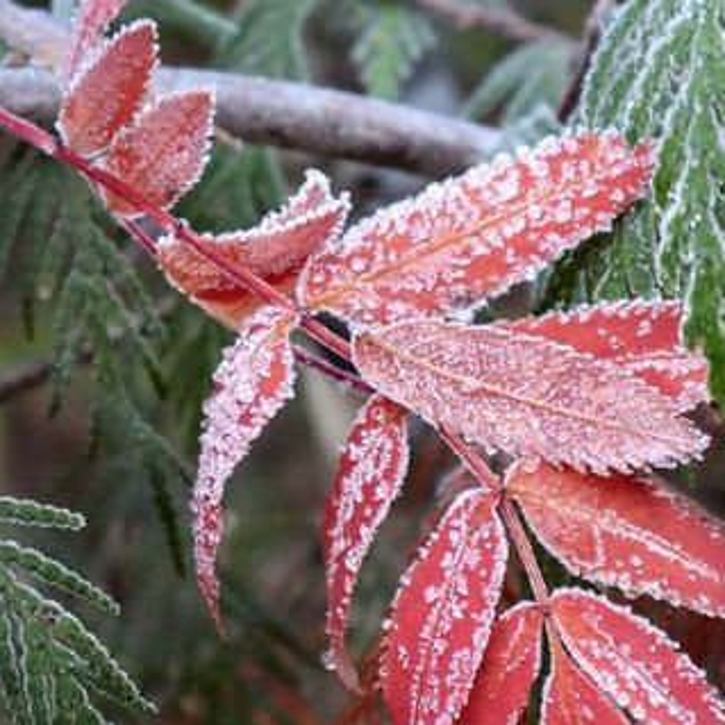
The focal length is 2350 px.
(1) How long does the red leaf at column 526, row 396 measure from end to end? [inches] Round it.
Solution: It's 2 inches long.
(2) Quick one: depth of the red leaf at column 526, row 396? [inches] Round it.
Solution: Close to 12 inches.
